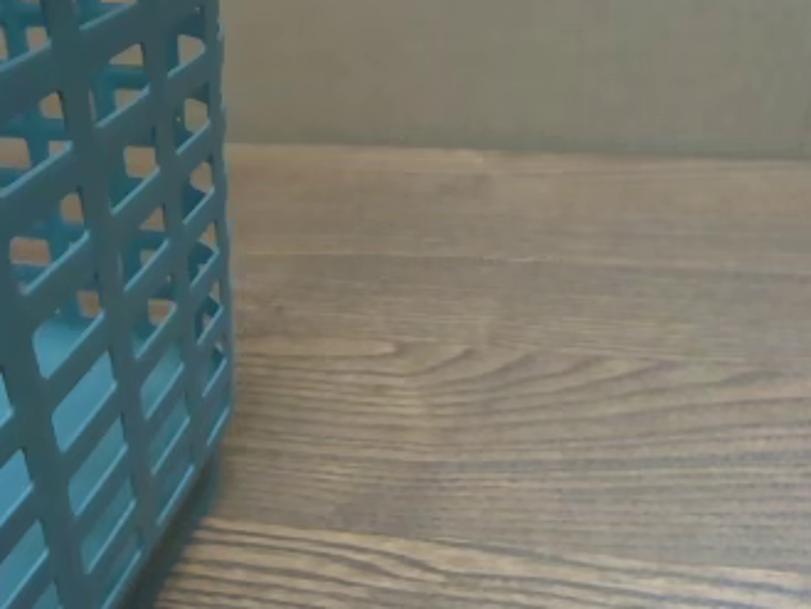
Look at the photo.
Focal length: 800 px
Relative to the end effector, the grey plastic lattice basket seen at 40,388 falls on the left.
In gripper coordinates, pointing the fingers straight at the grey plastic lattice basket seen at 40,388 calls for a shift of 81 mm left and 33 mm down.
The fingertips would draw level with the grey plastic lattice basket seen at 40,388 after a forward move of 75 mm.
